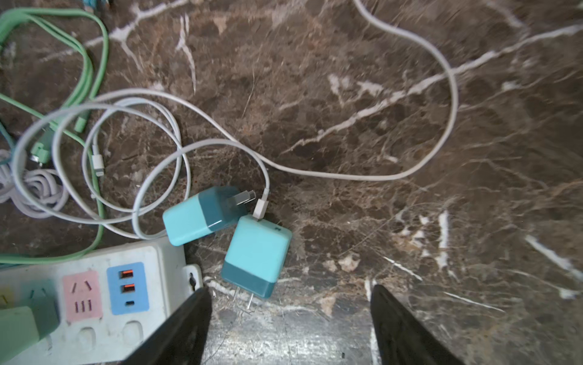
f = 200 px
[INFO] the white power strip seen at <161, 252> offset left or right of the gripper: left by 9.7 centimetres
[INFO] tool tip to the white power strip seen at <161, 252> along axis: 5.4 centimetres
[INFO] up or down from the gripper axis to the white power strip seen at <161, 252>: down
